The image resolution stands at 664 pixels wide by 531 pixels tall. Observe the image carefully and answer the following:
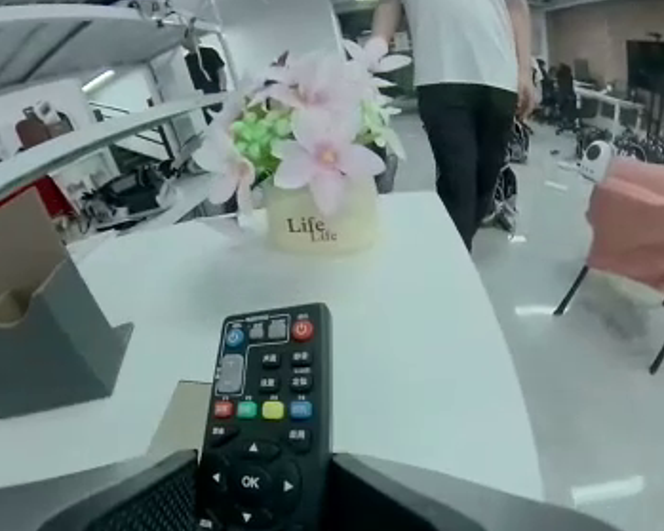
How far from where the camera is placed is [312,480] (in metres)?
0.08

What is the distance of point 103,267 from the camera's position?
1.277 feet

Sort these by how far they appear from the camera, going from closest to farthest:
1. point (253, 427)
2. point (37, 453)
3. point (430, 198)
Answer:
1. point (253, 427)
2. point (37, 453)
3. point (430, 198)

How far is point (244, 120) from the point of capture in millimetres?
216

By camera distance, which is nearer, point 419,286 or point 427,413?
point 427,413

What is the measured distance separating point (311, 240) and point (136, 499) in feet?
0.86

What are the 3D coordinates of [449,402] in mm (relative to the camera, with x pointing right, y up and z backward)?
(71, -76, -154)

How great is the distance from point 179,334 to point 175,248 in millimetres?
208

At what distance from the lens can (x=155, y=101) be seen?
175.8cm

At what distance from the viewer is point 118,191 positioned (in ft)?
3.67

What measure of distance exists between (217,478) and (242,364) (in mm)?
47

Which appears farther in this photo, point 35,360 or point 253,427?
point 35,360

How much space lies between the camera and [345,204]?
0.27m

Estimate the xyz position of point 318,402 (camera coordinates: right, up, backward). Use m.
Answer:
(-0.004, -0.051, -0.100)

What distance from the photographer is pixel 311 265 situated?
0.963 ft

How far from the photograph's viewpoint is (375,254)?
29.5 centimetres

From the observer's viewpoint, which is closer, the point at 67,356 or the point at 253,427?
the point at 253,427

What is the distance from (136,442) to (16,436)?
15.3 cm

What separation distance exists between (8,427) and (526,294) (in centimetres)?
173.0

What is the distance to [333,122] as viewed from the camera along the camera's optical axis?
0.662 ft

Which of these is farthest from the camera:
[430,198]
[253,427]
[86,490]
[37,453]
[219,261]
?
[430,198]

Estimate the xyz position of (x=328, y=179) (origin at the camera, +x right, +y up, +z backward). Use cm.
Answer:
(-0.2, 5.9, -19.9)

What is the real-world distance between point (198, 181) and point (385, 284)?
1.48 metres
